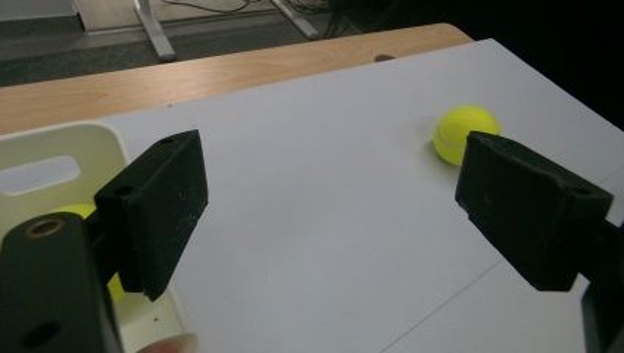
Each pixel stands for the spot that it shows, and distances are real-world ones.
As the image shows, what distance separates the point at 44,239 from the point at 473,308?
0.962 feet

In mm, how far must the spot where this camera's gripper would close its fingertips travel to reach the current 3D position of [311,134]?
251

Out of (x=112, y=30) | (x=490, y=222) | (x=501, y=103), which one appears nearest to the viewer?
(x=490, y=222)

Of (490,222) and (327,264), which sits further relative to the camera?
(327,264)

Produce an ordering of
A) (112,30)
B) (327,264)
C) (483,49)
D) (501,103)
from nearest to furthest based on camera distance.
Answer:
(327,264)
(501,103)
(483,49)
(112,30)

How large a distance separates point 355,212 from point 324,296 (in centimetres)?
8.6

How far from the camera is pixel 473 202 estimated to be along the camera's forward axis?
93 mm

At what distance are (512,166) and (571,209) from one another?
0.65 inches

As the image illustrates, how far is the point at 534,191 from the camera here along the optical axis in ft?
0.239

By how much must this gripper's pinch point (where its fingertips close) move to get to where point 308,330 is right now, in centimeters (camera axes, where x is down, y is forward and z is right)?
(11.6, 12.3, -0.7)

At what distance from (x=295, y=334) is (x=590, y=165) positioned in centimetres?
45.2

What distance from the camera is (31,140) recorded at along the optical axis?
0.586ft

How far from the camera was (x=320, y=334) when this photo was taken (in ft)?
0.757

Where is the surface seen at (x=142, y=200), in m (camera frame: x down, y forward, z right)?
(0.005, 0.068, -0.036)

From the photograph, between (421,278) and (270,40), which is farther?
(270,40)

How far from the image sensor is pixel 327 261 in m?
0.267

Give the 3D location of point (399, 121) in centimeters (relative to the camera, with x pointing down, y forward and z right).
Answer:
(-7.0, 40.1, 11.0)

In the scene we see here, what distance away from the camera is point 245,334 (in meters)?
0.221

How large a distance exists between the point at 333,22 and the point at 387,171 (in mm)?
1860

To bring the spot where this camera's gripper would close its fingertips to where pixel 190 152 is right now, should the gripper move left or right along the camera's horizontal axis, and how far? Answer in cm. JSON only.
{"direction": "left", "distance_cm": 3.9}

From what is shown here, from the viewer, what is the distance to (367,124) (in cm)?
38.5

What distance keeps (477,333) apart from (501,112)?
33.1 centimetres

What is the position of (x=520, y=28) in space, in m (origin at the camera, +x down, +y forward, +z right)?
(-0.540, 1.153, 0.758)

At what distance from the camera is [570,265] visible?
0.232ft

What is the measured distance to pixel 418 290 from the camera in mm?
267

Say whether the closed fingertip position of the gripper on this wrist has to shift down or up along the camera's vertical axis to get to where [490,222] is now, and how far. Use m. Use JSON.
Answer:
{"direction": "down", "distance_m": 0.017}

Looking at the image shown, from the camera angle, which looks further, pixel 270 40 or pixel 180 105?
pixel 270 40
